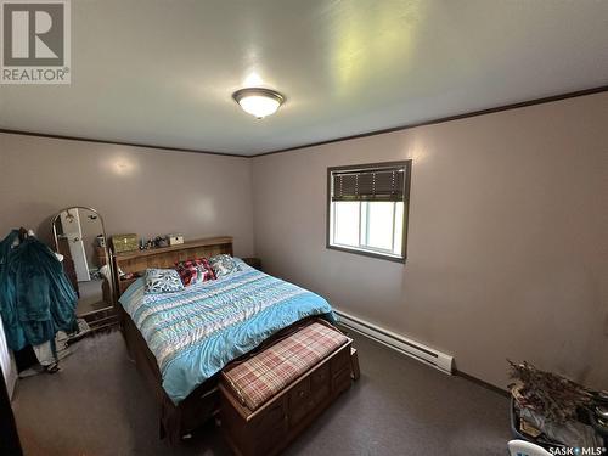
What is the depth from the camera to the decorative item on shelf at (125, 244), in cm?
294.3
